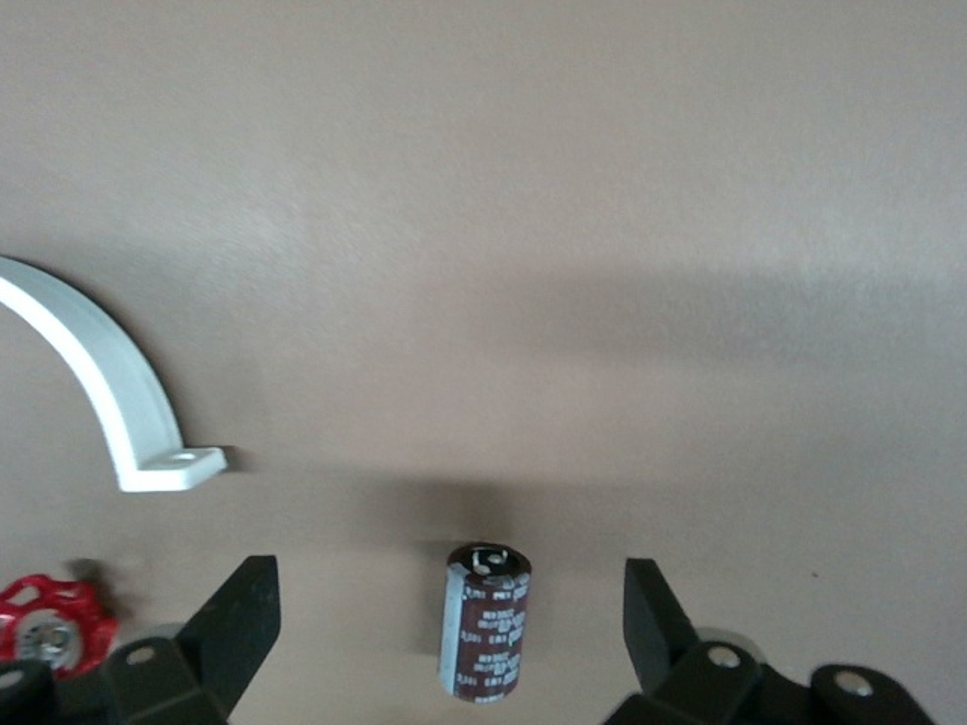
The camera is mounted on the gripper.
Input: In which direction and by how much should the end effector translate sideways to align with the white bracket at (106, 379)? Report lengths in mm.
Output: 117mm left
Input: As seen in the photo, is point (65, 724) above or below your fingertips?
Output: below
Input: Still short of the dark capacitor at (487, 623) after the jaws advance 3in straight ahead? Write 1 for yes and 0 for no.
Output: 0
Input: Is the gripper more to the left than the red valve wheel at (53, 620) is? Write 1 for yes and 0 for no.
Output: 0
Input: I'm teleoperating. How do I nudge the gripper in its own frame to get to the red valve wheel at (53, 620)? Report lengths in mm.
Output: 146mm left, 32mm down, 42mm forward
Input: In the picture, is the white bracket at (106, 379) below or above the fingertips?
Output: above
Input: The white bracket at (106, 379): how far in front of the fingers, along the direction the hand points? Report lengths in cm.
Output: 3cm
